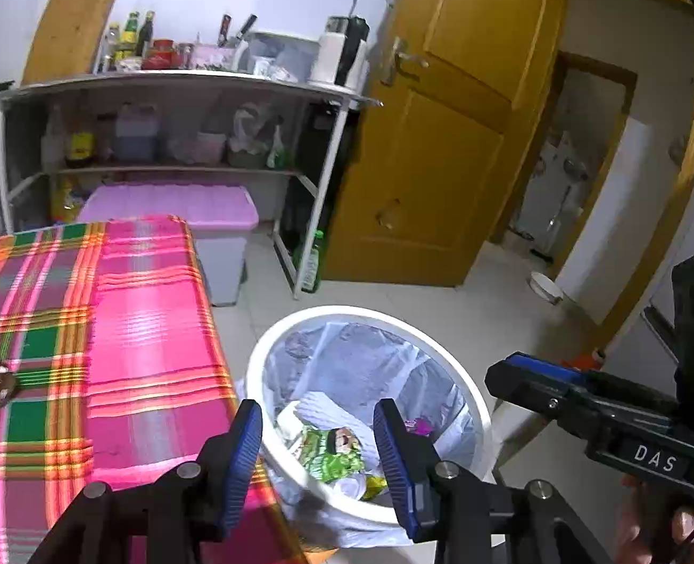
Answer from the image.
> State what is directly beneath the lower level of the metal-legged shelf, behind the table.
A storage box with a pinkish-purple lid
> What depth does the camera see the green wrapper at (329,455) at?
11 inches
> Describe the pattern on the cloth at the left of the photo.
It has a plaid pattern of crossing stripes in pink, green, yellow and other colours.
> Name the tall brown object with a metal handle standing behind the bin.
A wooden door
